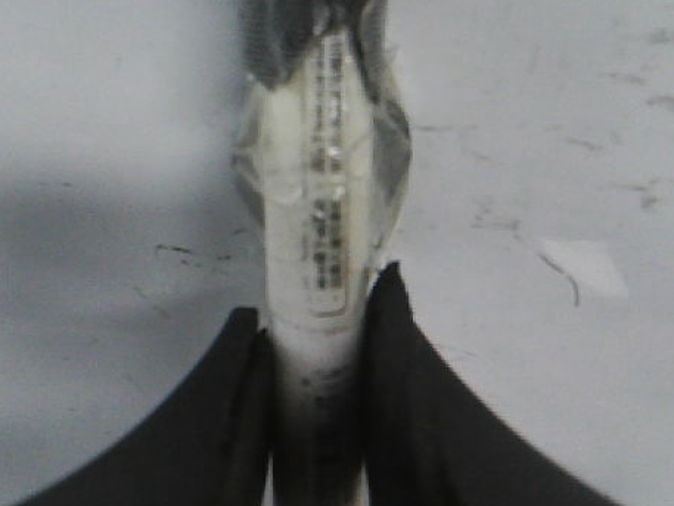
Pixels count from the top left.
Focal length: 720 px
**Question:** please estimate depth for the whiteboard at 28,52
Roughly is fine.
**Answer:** 12 cm

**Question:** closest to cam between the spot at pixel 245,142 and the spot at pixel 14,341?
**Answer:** the spot at pixel 245,142

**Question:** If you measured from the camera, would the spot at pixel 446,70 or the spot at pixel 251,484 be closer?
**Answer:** the spot at pixel 251,484

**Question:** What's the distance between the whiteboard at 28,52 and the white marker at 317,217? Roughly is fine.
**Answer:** 6 cm

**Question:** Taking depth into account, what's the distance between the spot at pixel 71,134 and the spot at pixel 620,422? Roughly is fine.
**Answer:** 12 cm

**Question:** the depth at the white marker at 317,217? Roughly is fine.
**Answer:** 10 cm

